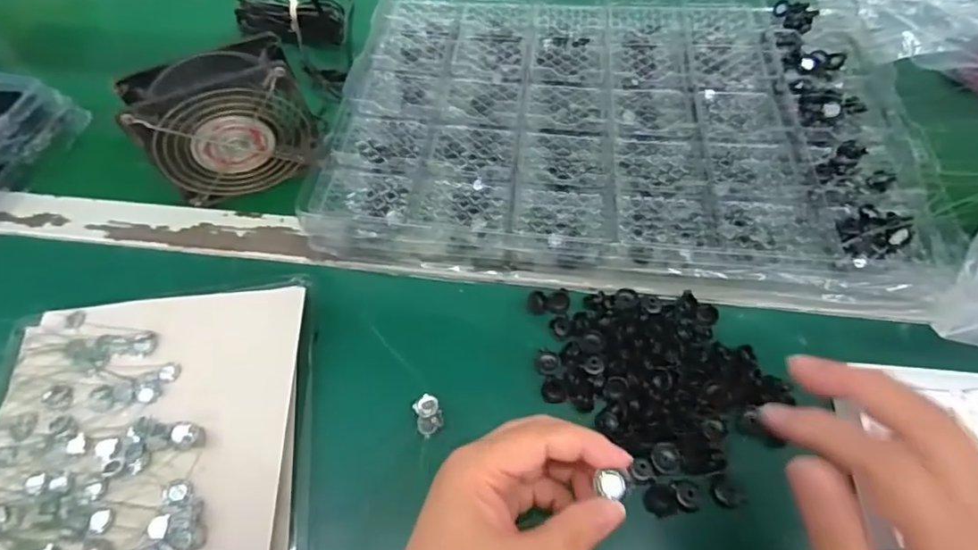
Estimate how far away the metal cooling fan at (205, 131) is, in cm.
42.5
